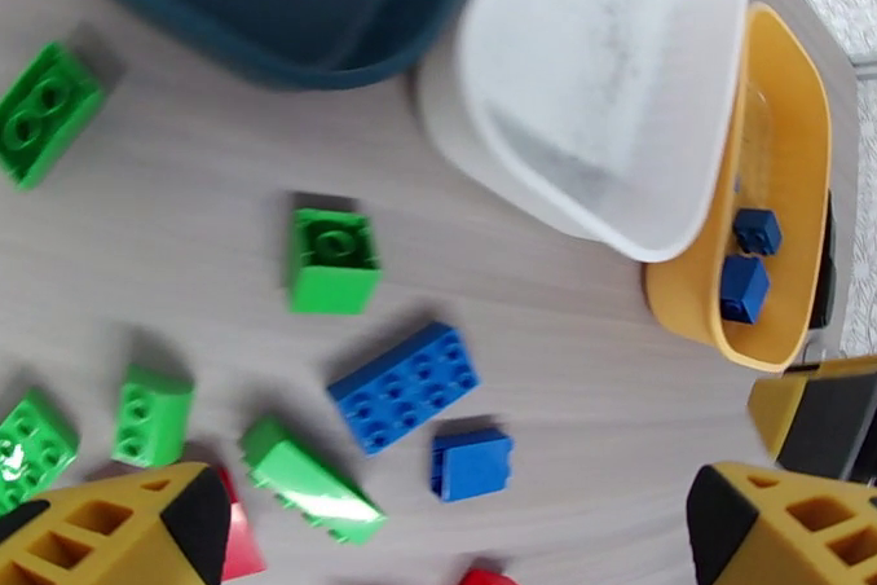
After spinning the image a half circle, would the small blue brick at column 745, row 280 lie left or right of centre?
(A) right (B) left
(B) left
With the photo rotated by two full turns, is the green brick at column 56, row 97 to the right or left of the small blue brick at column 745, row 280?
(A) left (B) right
(A) left
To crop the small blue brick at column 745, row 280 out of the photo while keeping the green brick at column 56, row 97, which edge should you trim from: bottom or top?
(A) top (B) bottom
(B) bottom
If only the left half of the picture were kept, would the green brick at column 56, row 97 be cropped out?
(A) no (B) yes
(A) no
